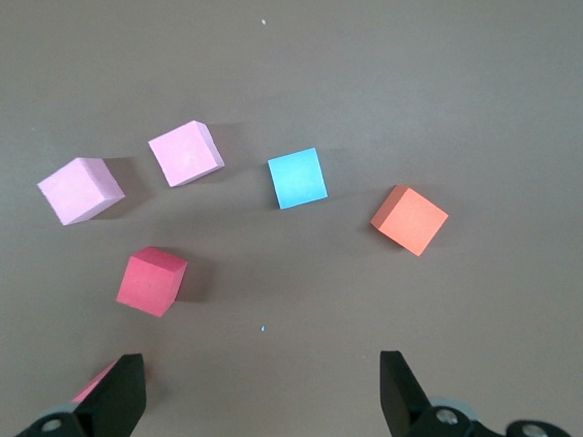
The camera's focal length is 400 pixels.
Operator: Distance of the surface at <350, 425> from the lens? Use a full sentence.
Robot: Relative to the camera, the surface at <350, 425> sits at a depth of 57.3cm.
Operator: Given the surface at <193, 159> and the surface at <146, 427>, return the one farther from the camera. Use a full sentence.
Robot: Measured from the camera, the farther of the surface at <193, 159> and the surface at <146, 427> is the surface at <146, 427>.
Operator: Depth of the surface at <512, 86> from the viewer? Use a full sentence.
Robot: The photo places the surface at <512, 86> at a depth of 50.5cm.
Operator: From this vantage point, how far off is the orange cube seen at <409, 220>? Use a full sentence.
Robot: The orange cube seen at <409, 220> lies at roughly 47.2cm from the camera.
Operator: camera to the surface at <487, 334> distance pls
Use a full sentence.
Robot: Relative to the camera, the surface at <487, 334> sits at a depth of 54.9cm.
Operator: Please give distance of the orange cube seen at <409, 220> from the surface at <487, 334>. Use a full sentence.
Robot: The orange cube seen at <409, 220> and the surface at <487, 334> sit about 21.7cm from each other.
